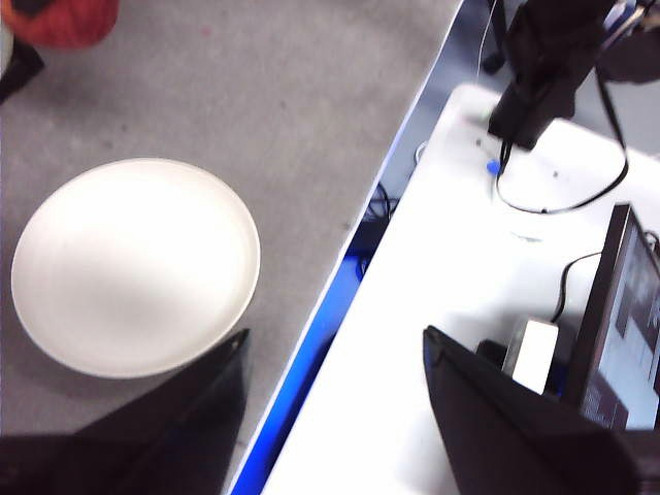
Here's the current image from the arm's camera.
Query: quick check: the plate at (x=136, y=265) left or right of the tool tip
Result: For the plate at (x=136, y=265), it's left.
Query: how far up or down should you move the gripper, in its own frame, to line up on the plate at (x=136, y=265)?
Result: It's 0.089 metres down in the gripper's frame.
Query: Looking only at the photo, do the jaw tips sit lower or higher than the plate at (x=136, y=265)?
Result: In the photo, the jaw tips appear lower than the plate at (x=136, y=265).
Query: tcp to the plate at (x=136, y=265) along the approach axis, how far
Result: That'd be 0.271 metres.
